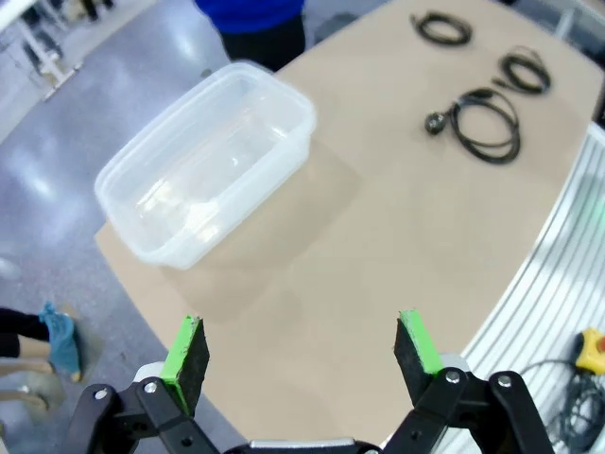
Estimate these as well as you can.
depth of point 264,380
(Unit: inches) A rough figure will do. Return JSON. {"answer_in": 18}
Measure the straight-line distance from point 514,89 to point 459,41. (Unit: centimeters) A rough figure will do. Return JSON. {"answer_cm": 17}
